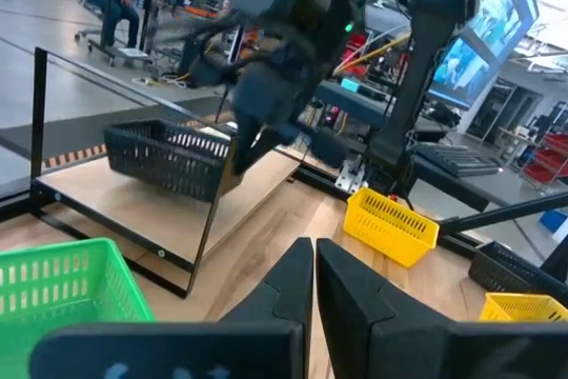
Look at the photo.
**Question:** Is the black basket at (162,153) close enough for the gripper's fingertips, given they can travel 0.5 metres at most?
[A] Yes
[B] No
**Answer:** [A] Yes

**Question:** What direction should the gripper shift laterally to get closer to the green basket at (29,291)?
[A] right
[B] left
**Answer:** [B] left

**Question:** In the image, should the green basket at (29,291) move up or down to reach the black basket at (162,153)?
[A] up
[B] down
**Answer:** [A] up

